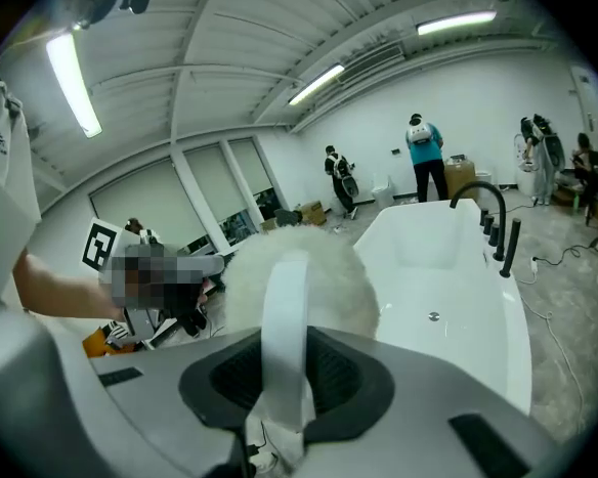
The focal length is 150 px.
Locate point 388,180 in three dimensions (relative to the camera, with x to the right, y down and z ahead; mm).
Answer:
(1868, -1232, 2923)

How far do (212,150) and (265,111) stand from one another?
1.225 m

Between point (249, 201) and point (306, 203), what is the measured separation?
1.536 m

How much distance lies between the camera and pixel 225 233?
2.746 meters

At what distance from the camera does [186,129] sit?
1.901m

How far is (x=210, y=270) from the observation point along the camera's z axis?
0.172 metres

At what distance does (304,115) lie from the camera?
3.322m

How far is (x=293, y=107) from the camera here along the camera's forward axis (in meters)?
2.894

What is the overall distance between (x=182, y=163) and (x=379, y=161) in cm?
379.8

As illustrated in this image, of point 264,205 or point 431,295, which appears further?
point 264,205

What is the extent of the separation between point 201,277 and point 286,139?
419.2cm

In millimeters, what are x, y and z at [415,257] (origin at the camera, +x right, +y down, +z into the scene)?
(916, 133, 1061)

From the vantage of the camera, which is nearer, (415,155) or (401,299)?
(401,299)

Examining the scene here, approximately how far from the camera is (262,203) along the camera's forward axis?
333.3 cm

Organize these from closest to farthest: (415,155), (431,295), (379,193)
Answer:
(431,295), (415,155), (379,193)

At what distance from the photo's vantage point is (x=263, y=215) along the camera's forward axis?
3.335 meters

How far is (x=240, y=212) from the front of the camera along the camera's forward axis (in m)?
2.916

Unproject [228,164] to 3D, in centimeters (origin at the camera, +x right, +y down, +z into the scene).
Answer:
(-131.6, -144.0, 265.0)

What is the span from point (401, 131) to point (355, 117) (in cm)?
102.9

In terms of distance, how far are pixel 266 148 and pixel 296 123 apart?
3.812 feet

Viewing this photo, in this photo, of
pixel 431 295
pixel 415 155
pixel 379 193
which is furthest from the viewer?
pixel 379 193

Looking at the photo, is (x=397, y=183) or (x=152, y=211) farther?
(x=397, y=183)

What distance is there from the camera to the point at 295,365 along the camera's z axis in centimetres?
7.4
